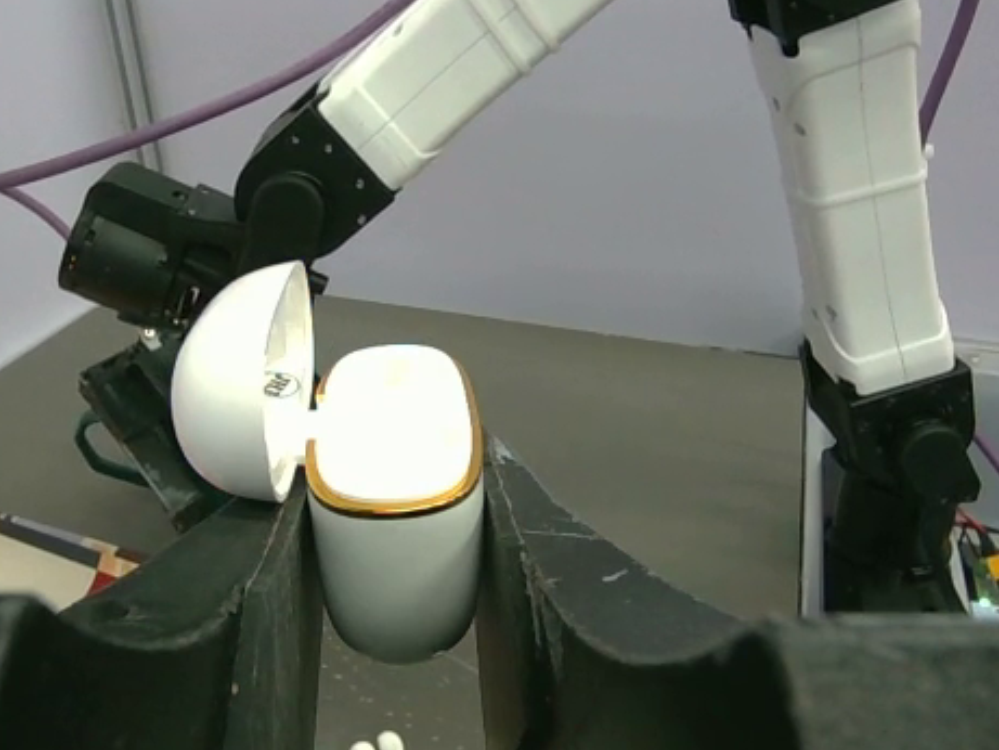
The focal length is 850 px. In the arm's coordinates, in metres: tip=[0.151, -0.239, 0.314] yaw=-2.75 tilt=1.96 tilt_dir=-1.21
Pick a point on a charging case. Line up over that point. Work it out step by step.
Charging case: pixel (391, 441)
Where the gripper would land: (400, 452)
Offset right in the picture ≈ 0.001 m
Offset up in the picture ≈ -0.024 m
Picture right, in the arm's axes = (cos(yaw), sin(yaw)) = (cos(-2.75), sin(-2.75)) = (-0.924, -0.382)
Picture up, in the arm's axes = (-sin(yaw), cos(yaw)) = (0.382, -0.924)
Move = offset right * picture right + offset up * picture up = 0.001 * (-0.924, -0.382) + (-0.024) * (0.382, -0.924) = (-0.010, 0.022) m
New position = tip + move = (0.151, -0.239) + (-0.010, 0.022) = (0.141, -0.217) m
Length of the move = sqrt((-0.010)^2 + 0.022^2) = 0.024 m
Lined up already (within 0.02 m)? 0.024 >= 0.02, so no
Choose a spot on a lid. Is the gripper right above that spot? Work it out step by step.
Lid: pixel (245, 363)
Where the gripper would land: (400, 452)
Offset right in the picture ≈ -0.018 m
Offset up in the picture ≈ -0.022 m (as if seen from straight overhead; perspective puts the point's pixel above the landing spot)
Picture right, in the arm's axes = (cos(yaw), sin(yaw)) = (cos(-2.75), sin(-2.75)) = (-0.924, -0.382)
Picture up, in the arm's axes = (-sin(yaw), cos(yaw)) = (0.382, -0.924)
Move = offset right * picture right + offset up * picture up = -0.018 * (-0.924, -0.382) + (-0.022) * (0.382, -0.924) = (0.008, 0.027) m
New position = tip + move = (0.151, -0.239) + (0.008, 0.027) = (0.159, -0.212) m
Length of the move = sqrt(0.008^2 + 0.027^2) = 0.028 m
Lined up (within 0.02 m)? 0.028 >= 0.02, so no
